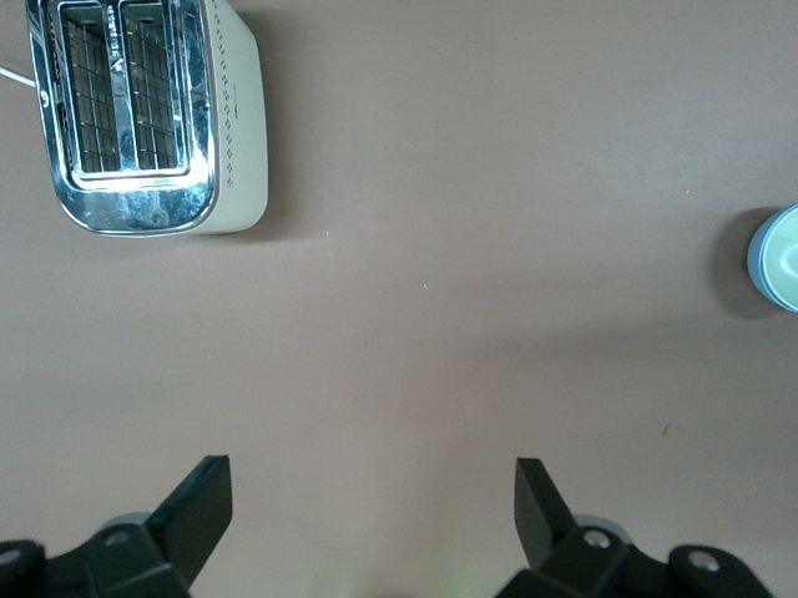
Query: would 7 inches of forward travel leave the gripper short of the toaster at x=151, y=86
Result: Yes.
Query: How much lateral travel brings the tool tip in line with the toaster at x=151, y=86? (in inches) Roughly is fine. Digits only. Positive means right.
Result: -9
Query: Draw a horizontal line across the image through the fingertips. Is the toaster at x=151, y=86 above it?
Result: Yes.
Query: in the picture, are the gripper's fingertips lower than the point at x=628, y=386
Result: Yes.
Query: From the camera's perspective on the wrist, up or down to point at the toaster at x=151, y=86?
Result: up
